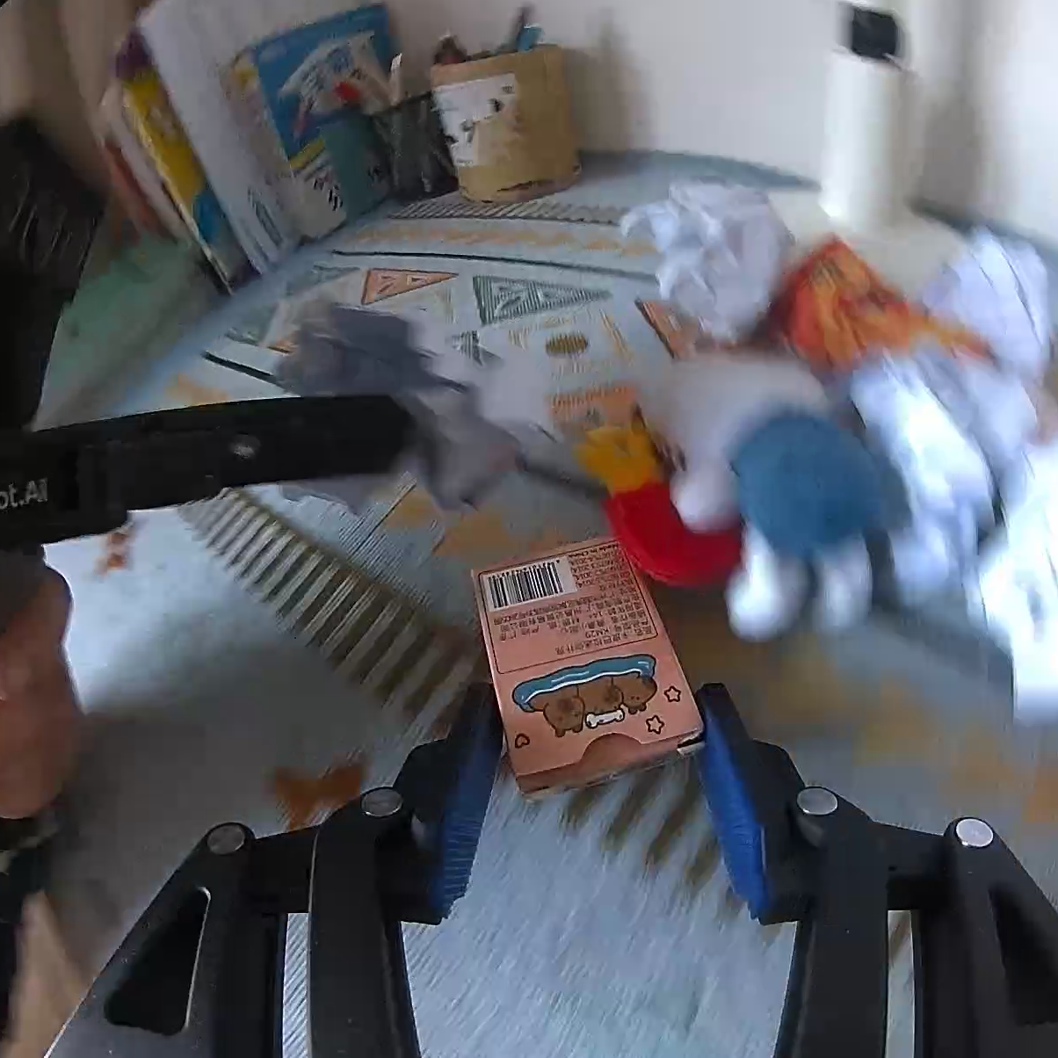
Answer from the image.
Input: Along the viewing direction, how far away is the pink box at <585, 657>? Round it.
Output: Roughly 11 cm.
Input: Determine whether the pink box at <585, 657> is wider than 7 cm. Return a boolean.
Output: false
